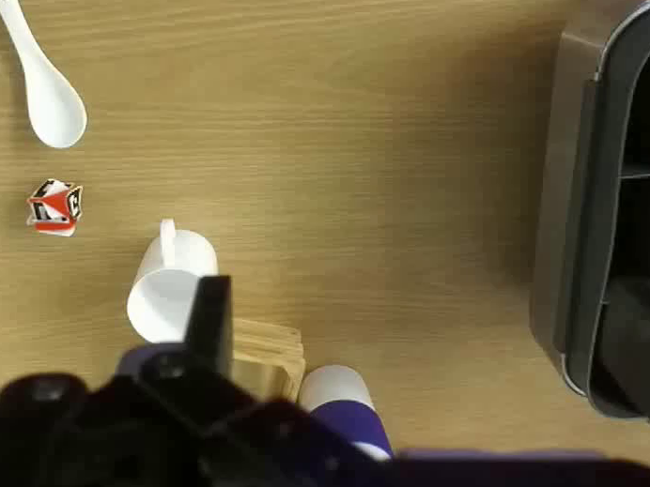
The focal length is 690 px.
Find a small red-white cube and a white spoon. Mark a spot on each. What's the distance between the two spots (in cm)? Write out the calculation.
Small red-white cube: at (55, 206), depth ≈ 55.5 cm
White spoon: at (45, 88), depth ≈ 54.2 cm
Difference in the image plane ≈ 9.3 cm
Depth difference = 55.5 − 54.2 = 1.3 cm
Straight-line distance = √(difference in the image plane² + depth difference²) = √(9.3² + 1.3²) = 9.4 cm
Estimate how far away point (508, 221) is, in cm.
62.3
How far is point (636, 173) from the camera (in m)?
0.464
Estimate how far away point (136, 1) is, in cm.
52.8
